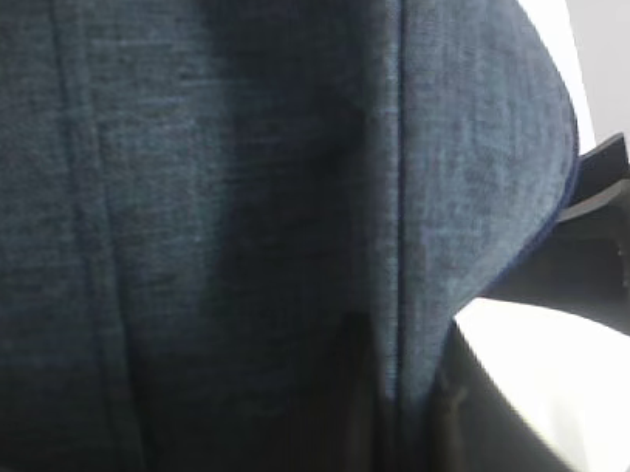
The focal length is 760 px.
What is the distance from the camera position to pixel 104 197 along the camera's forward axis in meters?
0.12

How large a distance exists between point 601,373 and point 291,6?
2.149 ft

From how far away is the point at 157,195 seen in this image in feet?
0.41

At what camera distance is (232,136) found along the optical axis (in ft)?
0.41

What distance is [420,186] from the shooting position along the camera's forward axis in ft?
0.34

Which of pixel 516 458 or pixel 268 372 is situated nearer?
pixel 516 458

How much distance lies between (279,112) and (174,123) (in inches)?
0.66

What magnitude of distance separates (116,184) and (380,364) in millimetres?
51

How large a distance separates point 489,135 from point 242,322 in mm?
50

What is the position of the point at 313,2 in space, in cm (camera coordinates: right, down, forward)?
(0.0, -3.7, 11.9)

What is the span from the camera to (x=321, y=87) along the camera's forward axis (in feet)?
0.40

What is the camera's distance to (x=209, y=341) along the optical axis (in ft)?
0.41

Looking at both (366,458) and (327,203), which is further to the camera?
(327,203)

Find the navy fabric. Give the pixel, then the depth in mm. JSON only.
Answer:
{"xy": [200, 132], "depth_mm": 125}

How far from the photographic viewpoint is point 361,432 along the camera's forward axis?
87 millimetres

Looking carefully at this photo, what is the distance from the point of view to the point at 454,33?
0.11 metres

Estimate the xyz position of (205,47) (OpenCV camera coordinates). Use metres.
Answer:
(-0.018, -0.031, 0.126)
